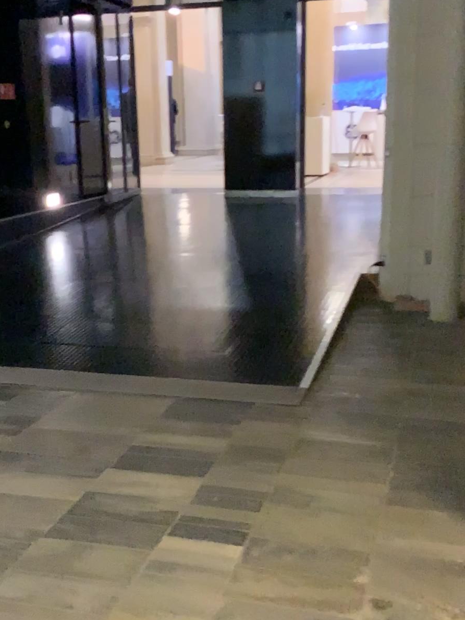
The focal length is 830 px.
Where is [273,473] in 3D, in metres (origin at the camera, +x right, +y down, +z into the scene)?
(0.18, 0.71, 3.60)

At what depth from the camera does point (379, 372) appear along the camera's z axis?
4.90 meters

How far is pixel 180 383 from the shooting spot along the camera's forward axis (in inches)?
188

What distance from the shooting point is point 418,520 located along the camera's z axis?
3155mm

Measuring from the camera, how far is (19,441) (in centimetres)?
396

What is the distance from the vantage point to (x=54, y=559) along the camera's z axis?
290 centimetres

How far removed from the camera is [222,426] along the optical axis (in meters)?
4.14

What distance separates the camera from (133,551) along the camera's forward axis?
295 cm

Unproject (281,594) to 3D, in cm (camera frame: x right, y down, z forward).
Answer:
(16, 92, 269)

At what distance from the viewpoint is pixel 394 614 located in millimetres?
2584

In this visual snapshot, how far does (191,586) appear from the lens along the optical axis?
2.73m
